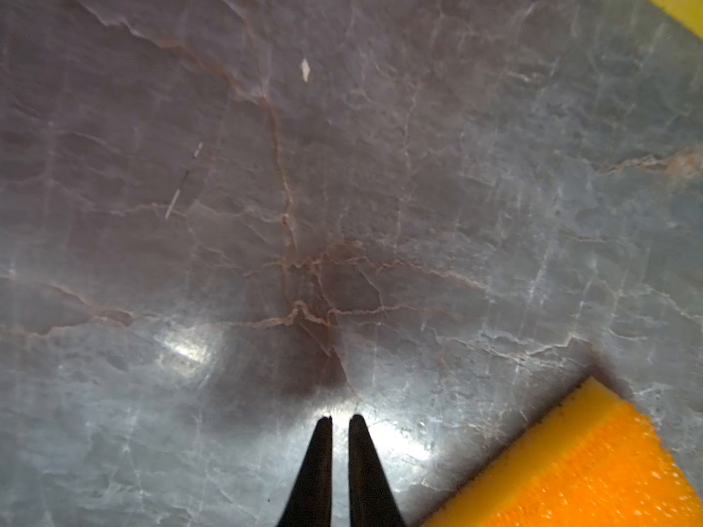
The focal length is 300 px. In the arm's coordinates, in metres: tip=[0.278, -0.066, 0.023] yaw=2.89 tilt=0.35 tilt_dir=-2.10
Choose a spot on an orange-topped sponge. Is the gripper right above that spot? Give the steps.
Orange-topped sponge: at (588, 472)
Spot straight below the gripper: (333, 402)
Error right in the image ≈ 0.088 m
Error up in the image ≈ -0.020 m
Image right, in the arm's axes = (cos(yaw), sin(yaw)) = (cos(2.89), sin(2.89)) = (-0.969, 0.249)
Image up, in the arm's axes = (-sin(yaw), cos(yaw)) = (-0.249, -0.969)
Move = error right × image right + error up × image up = 0.088 × (-0.969, 0.249) + (-0.020) × (-0.249, -0.969) = (-0.080, 0.041) m
New position = tip + move = (0.278, -0.066) + (-0.080, 0.041) = (0.198, -0.025) m
Distance to move = √((-0.080)² + 0.041²) = 0.090 m
Lined up (within 0.02 m)? 0.090 ≥ 0.02, so no
